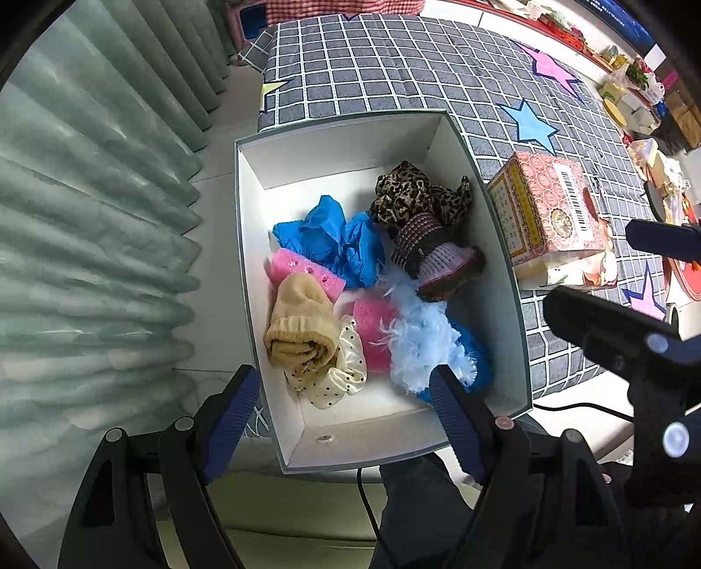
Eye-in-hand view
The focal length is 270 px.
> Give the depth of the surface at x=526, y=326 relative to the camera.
Around 27.0 cm.
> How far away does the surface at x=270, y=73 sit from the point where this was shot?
Looks like 31.7 cm.
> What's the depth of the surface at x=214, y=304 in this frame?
I'd say 85.7 cm.
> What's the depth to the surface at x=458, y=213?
About 21.1 cm from the camera.
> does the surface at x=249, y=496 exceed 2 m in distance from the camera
nope
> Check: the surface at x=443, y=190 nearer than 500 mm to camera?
yep
